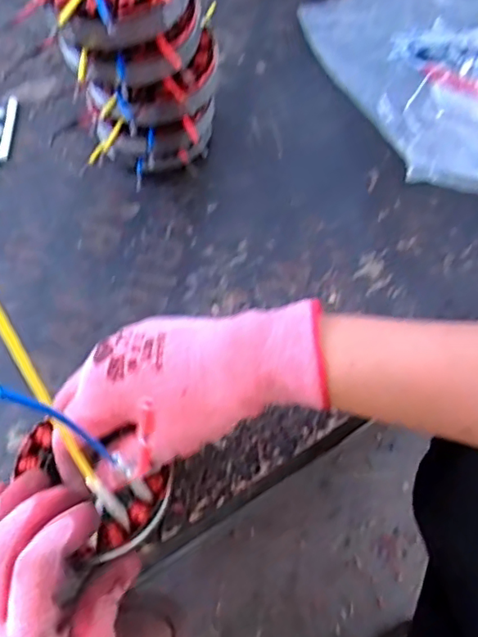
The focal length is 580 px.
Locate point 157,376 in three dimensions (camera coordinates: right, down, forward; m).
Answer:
(-0.038, 0.027, 0.274)

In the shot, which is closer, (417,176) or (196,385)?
(196,385)

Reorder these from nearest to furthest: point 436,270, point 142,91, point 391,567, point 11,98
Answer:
1. point 142,91
2. point 436,270
3. point 11,98
4. point 391,567

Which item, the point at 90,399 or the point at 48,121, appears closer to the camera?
the point at 90,399

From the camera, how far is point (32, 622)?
0.261 metres

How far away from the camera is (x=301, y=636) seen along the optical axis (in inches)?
32.14

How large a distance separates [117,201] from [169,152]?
0.179ft

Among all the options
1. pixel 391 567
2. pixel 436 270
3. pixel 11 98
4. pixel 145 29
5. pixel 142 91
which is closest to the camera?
pixel 145 29

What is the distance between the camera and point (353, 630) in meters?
0.819

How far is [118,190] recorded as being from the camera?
43.6 centimetres

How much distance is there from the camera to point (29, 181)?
0.440 m

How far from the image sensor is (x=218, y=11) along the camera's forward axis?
1.701 ft

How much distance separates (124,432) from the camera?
0.293 meters

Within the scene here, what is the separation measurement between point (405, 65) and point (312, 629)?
0.731 m

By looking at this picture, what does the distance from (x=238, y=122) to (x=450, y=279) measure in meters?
0.212

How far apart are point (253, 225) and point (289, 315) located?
6.67 inches

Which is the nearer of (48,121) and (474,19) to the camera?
(48,121)

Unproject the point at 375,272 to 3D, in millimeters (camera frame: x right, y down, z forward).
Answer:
(99, -34, 415)

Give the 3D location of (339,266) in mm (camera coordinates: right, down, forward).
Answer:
(73, -38, 417)

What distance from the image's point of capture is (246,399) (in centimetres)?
27.0

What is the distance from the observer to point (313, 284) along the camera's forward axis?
0.413 meters

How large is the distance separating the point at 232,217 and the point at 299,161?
0.074 meters

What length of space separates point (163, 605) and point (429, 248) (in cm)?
51.4
